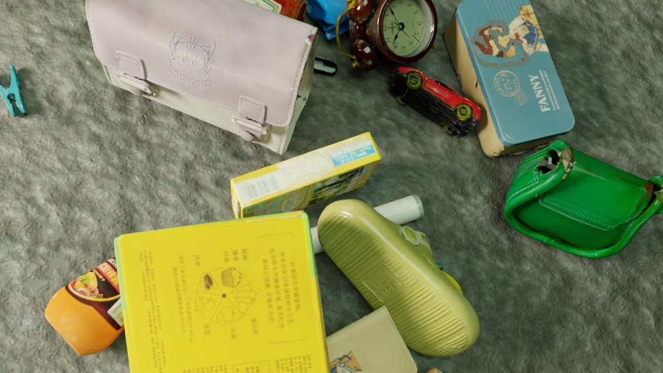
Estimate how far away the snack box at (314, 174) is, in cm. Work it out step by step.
Edge pixels: (232, 206), (380, 155)
Real size ≈ 15.2 cm
Size in pixels = √((380 - 232)² + (206 - 155)²) = 157 px
Focal length ≈ 600 px
Depth = focal length · real size / size in pixels = 600 · 15.2 / 157 = 58.1 cm
